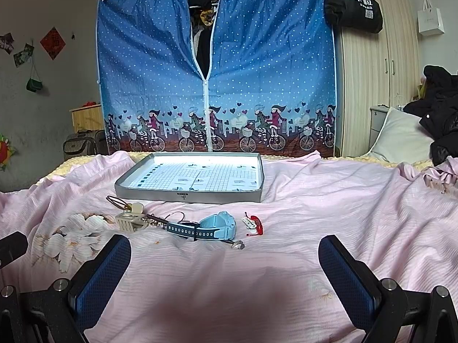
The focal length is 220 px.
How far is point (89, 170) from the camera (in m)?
0.584
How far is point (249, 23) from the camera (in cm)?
107.1
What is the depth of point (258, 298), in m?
0.221
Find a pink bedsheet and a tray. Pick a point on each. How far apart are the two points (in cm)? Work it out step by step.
Pink bedsheet: pixel (201, 315), depth ≈ 20.3 cm
Tray: pixel (201, 178), depth ≈ 59.3 cm
Gap across the image ≈ 14.5 cm
Depth gap = 59.3 - 20.3 = 39.0 cm
Total distance = sqrt(gap across the image^2 + depth gap^2) = sqrt(14.5^2 + 39.0^2) = 41.6 cm
